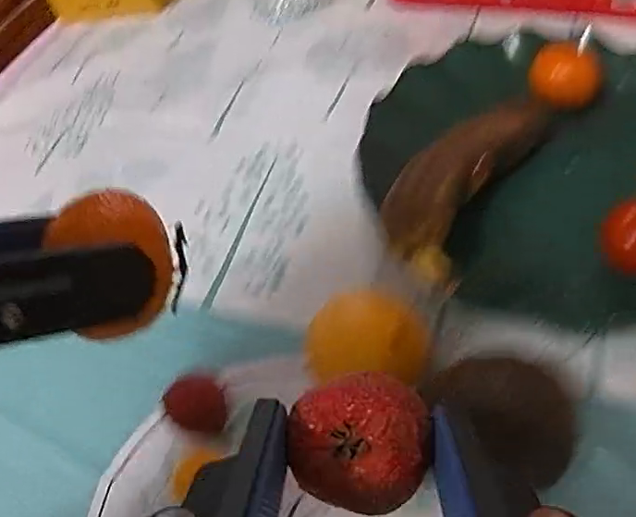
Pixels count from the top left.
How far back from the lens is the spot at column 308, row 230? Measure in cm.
About 33.0 centimetres.
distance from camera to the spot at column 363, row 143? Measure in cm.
It's about 32.5 centimetres away.
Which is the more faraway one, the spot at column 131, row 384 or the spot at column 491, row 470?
The spot at column 131, row 384 is further.
